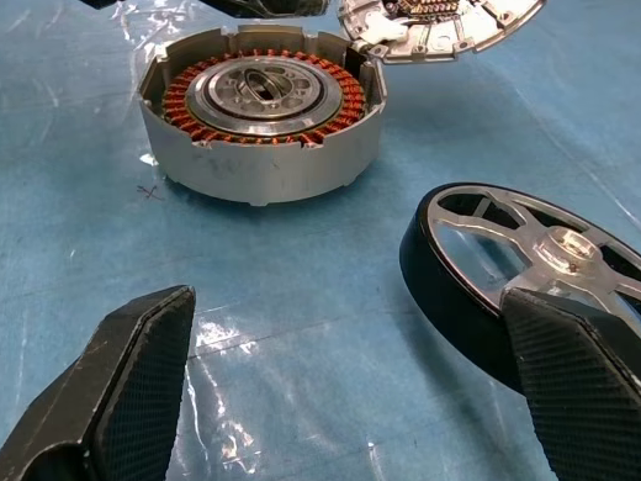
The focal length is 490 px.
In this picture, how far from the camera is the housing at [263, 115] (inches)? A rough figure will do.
7 inches, roughly.
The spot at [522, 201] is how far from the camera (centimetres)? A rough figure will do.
17 centimetres from the camera.
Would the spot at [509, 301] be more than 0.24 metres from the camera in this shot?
no
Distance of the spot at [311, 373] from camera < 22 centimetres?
yes
